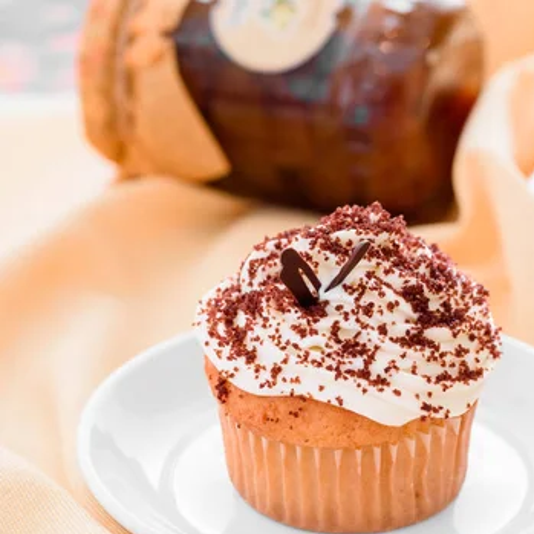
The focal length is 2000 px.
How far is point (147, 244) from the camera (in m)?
0.680
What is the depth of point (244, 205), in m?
0.711
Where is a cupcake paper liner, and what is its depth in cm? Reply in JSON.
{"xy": [349, 476], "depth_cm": 52.2}
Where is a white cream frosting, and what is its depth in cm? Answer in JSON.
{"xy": [354, 325], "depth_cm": 51.2}
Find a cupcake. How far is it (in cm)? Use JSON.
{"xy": [348, 372], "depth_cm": 50.4}
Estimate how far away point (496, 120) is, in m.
0.686
